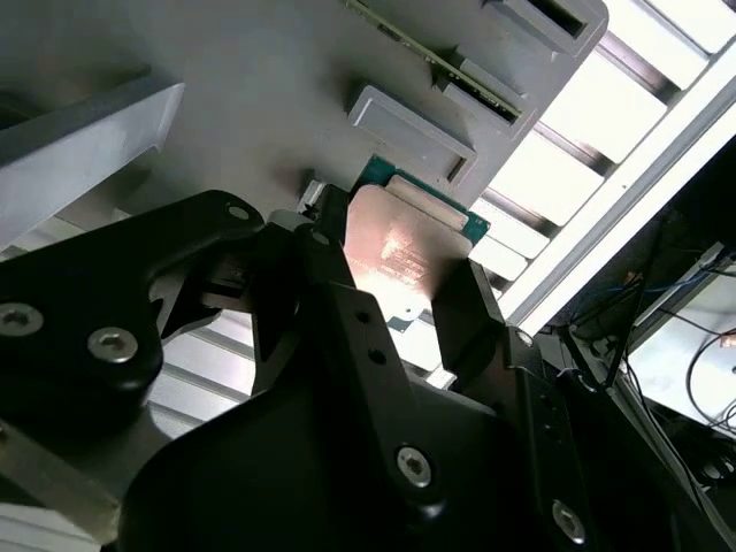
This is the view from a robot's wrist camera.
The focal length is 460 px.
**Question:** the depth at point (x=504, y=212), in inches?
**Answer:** 9.3 inches

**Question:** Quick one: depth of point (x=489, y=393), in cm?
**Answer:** 10.3 centimeters

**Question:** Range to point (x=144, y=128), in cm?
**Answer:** 18.2 centimeters

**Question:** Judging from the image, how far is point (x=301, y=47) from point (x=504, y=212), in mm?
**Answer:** 125 millimeters

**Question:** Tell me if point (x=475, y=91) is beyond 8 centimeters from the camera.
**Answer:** yep

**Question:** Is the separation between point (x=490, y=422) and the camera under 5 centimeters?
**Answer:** nope

